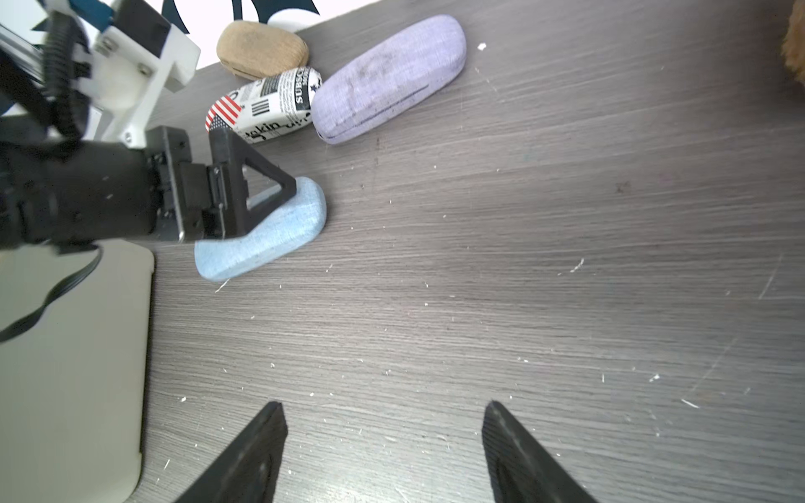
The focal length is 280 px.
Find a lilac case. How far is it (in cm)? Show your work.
Position in the image: (409, 65)
Opposite edges: (313, 123), (464, 34)
Size in the image = √((464 − 313)² + (123 − 34)²) = 175 px
Real size ≈ 15.7 cm
Distance = focal length × real size ÷ size in the image = 280 × 15.7 ÷ 175 = 25.1 cm
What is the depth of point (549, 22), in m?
0.253
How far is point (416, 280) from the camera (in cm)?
23.7
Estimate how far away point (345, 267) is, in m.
0.266
